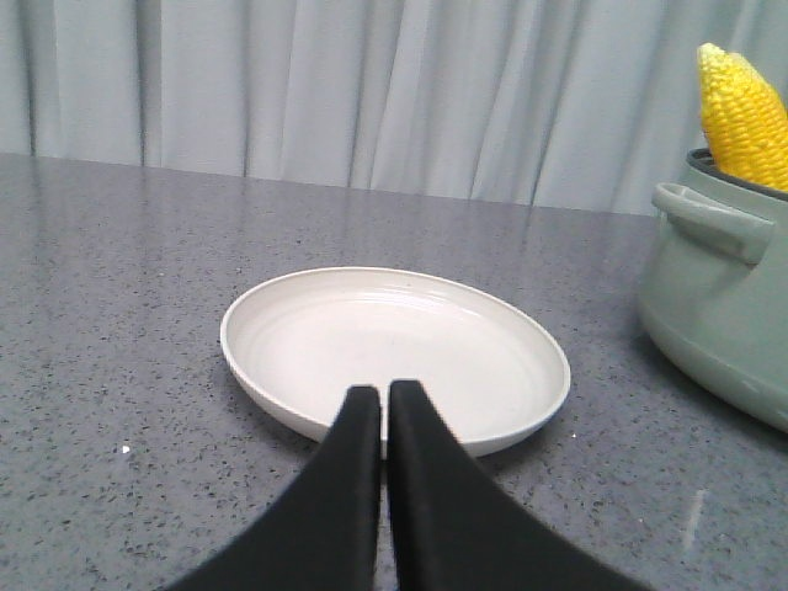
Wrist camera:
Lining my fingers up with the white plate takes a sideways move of 4.3 centimeters to the left.
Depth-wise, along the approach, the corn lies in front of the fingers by 26.2 centimeters.
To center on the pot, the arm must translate right.
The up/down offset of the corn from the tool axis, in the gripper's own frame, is 2.6 centimeters up.
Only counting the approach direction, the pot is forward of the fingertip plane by 22.0 centimeters.
